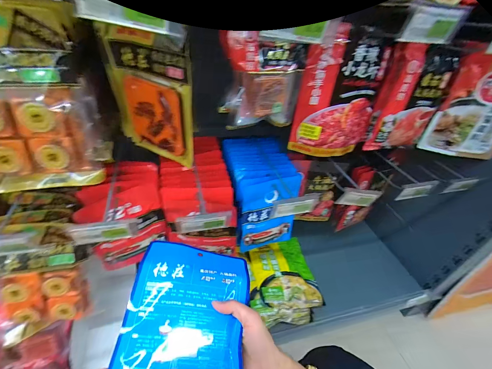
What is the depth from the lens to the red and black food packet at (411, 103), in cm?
52.8
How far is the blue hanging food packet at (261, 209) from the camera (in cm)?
61.2
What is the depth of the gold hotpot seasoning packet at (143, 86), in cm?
40.0
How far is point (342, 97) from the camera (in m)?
0.493
